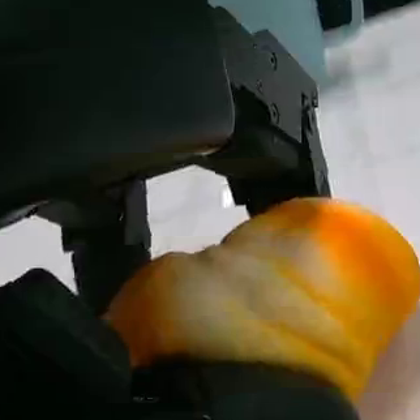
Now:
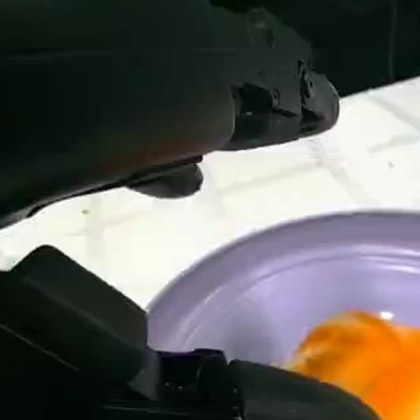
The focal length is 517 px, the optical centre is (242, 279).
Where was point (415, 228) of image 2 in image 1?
out of view
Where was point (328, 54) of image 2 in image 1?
out of view
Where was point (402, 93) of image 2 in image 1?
out of view
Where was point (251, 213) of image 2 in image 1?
out of view
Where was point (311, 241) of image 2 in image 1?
out of view
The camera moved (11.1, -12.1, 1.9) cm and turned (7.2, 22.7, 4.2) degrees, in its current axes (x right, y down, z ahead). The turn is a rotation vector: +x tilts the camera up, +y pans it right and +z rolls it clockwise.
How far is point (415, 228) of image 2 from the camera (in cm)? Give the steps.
Match in image 1: out of view, so can't triangulate
Estimated depth ≈ 25.5 cm
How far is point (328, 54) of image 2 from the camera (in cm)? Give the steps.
Match in image 1: out of view, so can't triangulate
Estimated depth ≈ 61.7 cm
